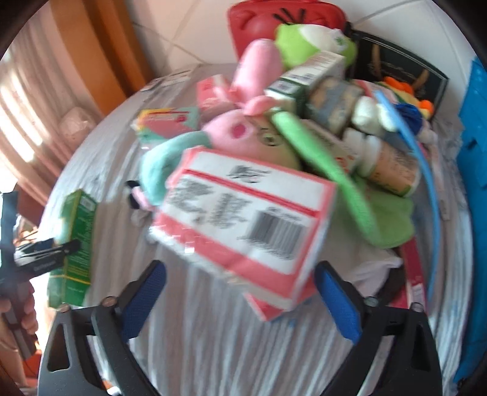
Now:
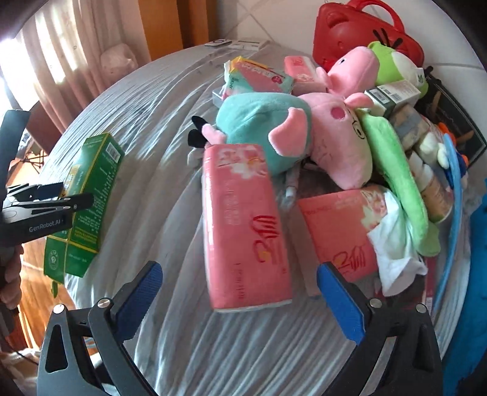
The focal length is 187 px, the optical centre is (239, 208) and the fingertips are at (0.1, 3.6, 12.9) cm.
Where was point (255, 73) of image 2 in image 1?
[160, 122]
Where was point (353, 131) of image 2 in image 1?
[259, 143]
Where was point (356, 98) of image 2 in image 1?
[255, 104]
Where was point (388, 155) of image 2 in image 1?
[305, 151]
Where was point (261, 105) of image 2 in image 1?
[162, 158]
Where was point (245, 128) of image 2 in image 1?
[158, 185]
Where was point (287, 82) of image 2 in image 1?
[191, 116]
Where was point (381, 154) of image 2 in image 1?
[301, 152]
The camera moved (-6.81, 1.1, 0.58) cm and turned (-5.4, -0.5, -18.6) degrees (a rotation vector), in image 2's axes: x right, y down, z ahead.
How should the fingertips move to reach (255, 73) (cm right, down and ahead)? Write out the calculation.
In image 1: (160, 122)
Lens distortion: too large to triangulate
Depth ≈ 16.9 cm
Right of the camera ≈ 1.8 cm
Down from the camera ≈ -15.0 cm
Offset = (right, down, depth) - fingertips = (1.8, -15.0, 16.9) - (0.1, 3.6, 12.9) = (1.7, -18.6, 4.0) cm
Between the fingers? no
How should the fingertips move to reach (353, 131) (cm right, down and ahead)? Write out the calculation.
In image 1: (259, 143)
Lens distortion: too large to triangulate
Depth ≈ 14.0 cm
Right of the camera ≈ 10.6 cm
Down from the camera ≈ -7.1 cm
Offset = (right, down, depth) - fingertips = (10.6, -7.1, 14.0) - (0.1, 3.6, 12.9) = (10.5, -10.7, 1.1) cm
Between the fingers? no
